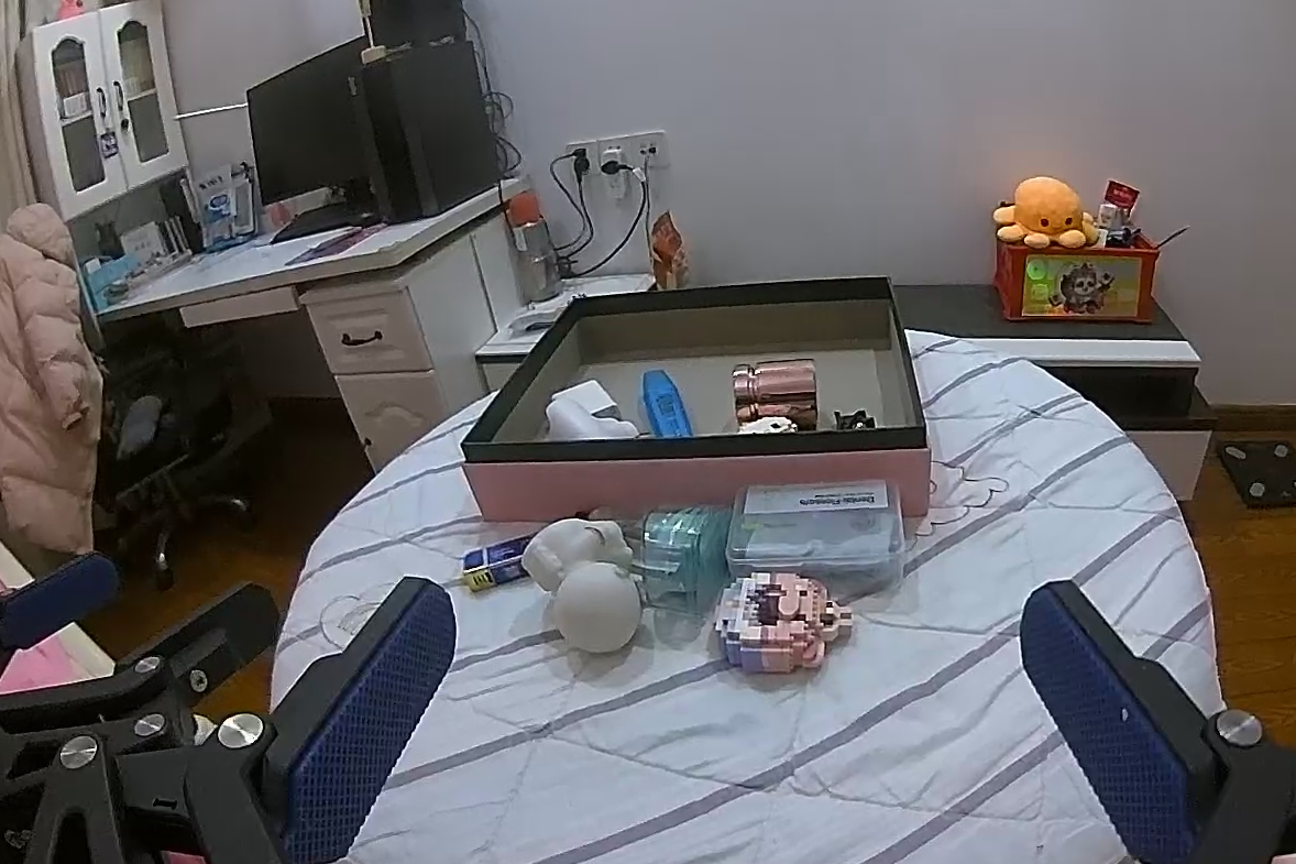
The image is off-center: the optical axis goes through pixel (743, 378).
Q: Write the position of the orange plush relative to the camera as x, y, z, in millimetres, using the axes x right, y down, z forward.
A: (604, -346, 1167)
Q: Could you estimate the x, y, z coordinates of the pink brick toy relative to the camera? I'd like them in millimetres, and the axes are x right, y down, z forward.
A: (19, 104, 301)
